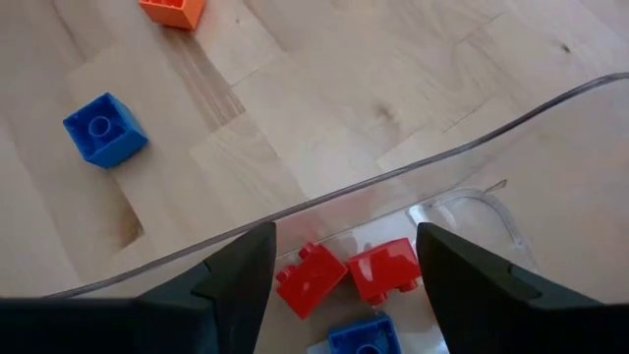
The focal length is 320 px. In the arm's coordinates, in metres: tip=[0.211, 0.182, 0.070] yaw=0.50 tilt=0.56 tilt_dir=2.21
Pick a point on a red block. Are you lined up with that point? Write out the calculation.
Red block: at (309, 279)
Spot straight below the gripper: (346, 237)
Gap right in the image ≈ -0.020 m
Gap up in the image ≈ -0.021 m
Image right, in the arm's axes = (cos(yaw), sin(yaw)) = (cos(0.50), sin(0.50)) = (0.878, 0.479)
Image up, in the arm's axes = (-sin(yaw), cos(yaw)) = (-0.479, 0.878)
Move = gap right * image right + gap up * image up = -0.020 * (0.878, 0.479) + (-0.021) * (-0.479, 0.878) = (-0.008, -0.028) m
New position = tip + move = (0.211, 0.182) + (-0.008, -0.028) = (0.203, 0.154) m
Length of the move = sqrt((-0.008)^2 + (-0.028)^2) = 0.029 m
Lined up (within 0.02 m)? 0.029 >= 0.02, so no
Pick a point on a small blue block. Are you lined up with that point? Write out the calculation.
Small blue block: at (105, 132)
Spot straight below the gripper: (346, 237)
Gap right in the image ≈ -0.143 m
Gap up in the image ≈ 0.061 m
Image right, in the arm's axes = (cos(yaw), sin(yaw)) = (cos(0.50), sin(0.50)) = (0.878, 0.479)
Image up, in the arm's axes = (-sin(yaw), cos(yaw)) = (-0.479, 0.878)
Move = gap right * image right + gap up * image up = -0.143 * (0.878, 0.479) + 0.061 * (-0.479, 0.878) = (-0.155, -0.015) m
New position = tip + move = (0.211, 0.182) + (-0.155, -0.015) = (0.056, 0.167) m
Length of the move = sqrt((-0.155)^2 + (-0.015)^2) = 0.156 m
Lined up (within 0.02 m)? 0.156 >= 0.02, so no
